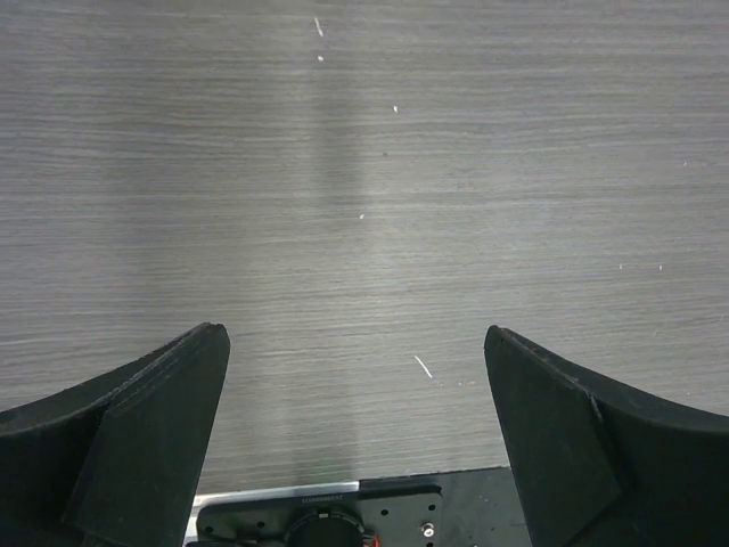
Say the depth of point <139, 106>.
0.270m

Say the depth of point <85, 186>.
0.279m

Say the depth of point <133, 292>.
0.301m

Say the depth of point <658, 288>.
0.350m

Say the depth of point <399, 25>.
0.275m

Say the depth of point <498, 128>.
0.300m

